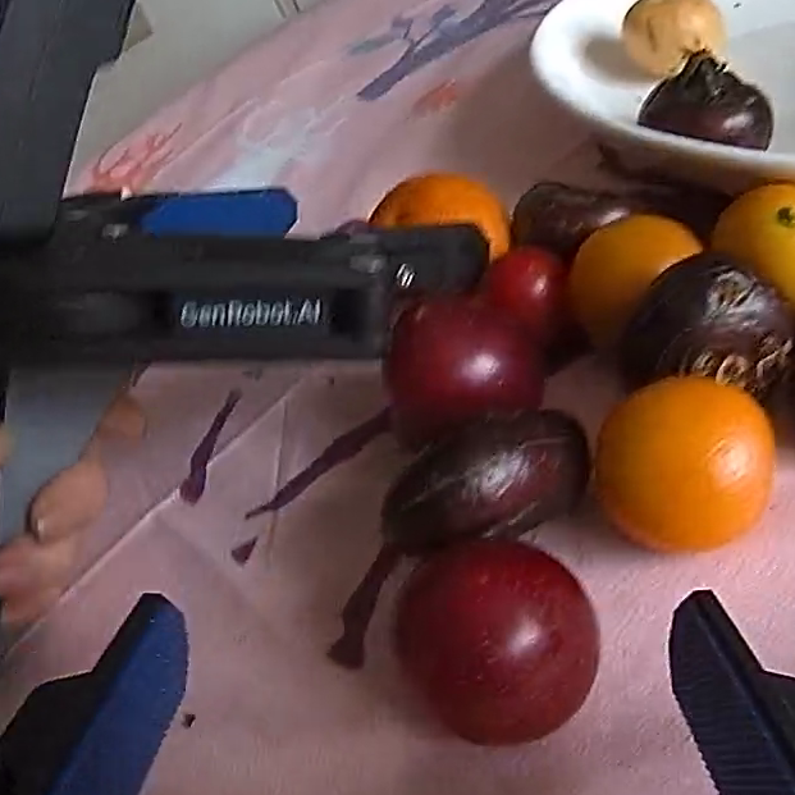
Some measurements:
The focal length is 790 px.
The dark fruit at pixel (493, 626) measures 3.6 centimetres across.
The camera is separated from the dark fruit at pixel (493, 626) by 12.8 centimetres.
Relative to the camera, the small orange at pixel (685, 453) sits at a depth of 14.3 centimetres.
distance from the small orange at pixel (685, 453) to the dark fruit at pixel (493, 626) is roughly 4.9 centimetres
